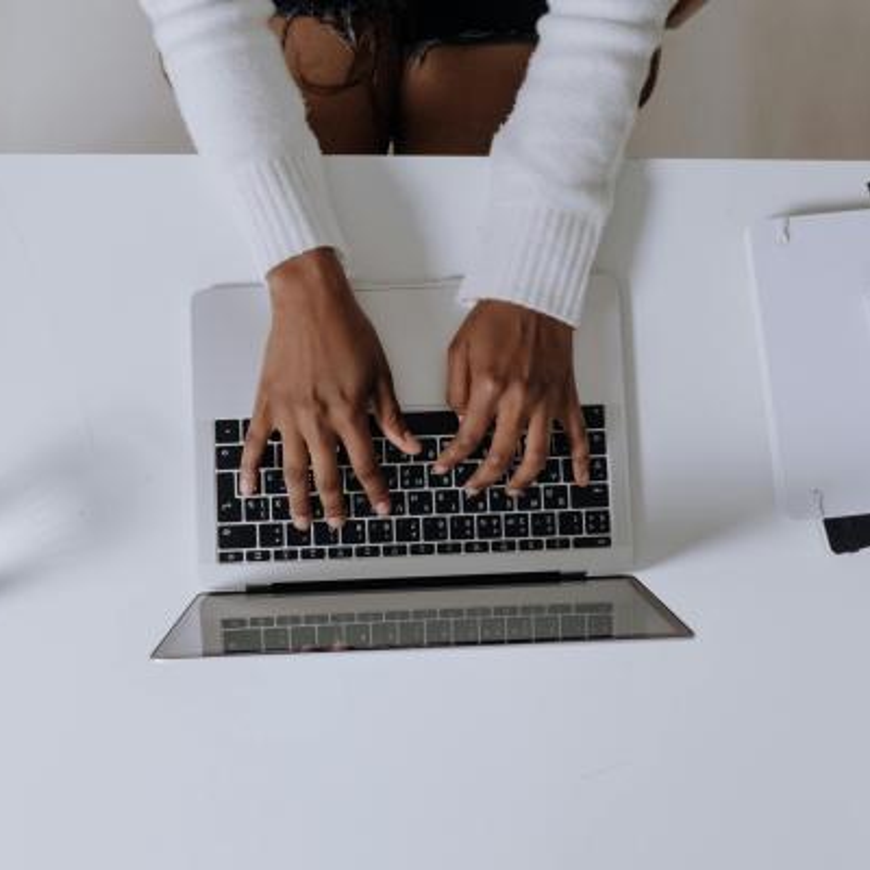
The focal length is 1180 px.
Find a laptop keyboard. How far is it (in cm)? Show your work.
Pixel: (416, 501)
Opposite edges: (220, 510), (607, 496)
Apparent span = sqrt((607 - 220)**2 + (510 - 496)**2) = 387 px
Physical span ~ 26.5 cm
Depth = focal length * physical span / apparent span = 1180 * 26.5 / 387 = 80.8 cm
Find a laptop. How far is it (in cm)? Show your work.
Pixel: (429, 520)
Opposite edges: (199, 494), (629, 525)
Apparent span = sqrt((629 - 199)**2 + (525 - 494)**2) = 431 px
Physical span ~ 29.4 cm
Depth = focal length * physical span / apparent span = 1180 * 29.4 / 431 = 80.5 cm
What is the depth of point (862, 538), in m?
0.835
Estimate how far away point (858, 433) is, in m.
0.837
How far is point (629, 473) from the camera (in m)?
0.835
